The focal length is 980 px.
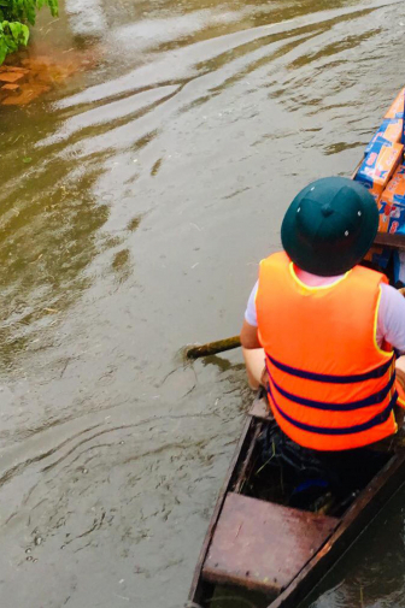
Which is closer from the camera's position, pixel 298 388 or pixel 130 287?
pixel 298 388

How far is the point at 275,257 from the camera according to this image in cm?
327

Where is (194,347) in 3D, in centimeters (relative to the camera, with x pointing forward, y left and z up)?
(445, 3, -19)

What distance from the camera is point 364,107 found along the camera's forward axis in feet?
21.3

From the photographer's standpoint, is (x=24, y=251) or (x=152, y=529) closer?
(x=152, y=529)

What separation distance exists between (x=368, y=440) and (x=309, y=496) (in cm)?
40

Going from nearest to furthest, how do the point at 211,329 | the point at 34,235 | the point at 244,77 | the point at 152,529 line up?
the point at 152,529, the point at 211,329, the point at 34,235, the point at 244,77

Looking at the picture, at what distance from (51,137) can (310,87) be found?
6.09 ft

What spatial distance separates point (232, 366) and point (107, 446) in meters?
0.70

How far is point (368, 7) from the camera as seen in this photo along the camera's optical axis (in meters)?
7.89

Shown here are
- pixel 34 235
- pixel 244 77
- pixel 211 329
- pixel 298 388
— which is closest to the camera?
pixel 298 388

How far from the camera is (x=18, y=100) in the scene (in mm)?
7267

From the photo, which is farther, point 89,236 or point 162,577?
point 89,236

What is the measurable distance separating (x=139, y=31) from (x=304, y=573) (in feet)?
19.0

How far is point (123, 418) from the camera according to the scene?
449cm

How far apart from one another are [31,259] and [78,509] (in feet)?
6.23

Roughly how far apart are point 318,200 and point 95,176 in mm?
3464

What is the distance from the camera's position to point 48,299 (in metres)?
5.29

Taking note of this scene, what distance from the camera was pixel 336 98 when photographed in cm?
667

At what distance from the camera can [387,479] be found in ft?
11.7

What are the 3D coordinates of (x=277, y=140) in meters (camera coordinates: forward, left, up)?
(6.31, -0.49, 1.07)

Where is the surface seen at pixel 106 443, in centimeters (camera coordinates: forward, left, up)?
(438, 41, -60)

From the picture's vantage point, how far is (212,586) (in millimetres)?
3515
